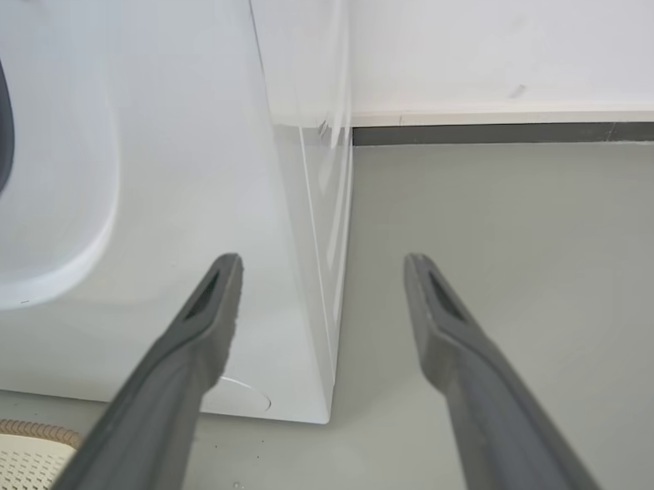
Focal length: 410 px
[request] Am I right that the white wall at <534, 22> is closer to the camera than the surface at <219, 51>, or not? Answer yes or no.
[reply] no
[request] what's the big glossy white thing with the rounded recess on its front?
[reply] it looks like a front-loading washing machine or a similar laundry appliance.
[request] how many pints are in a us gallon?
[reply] there are 8 us pints in a us gallon.
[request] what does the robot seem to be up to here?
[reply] it's hard to say for sure, but it looks like a laundry job, with the open gripper near the front corner of a washing machine.
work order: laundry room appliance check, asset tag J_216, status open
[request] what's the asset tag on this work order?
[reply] the asset tag is J_216.
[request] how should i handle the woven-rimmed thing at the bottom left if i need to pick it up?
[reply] grip it gently by its rim and lift it slowly so you don't crush it or tip anything out.
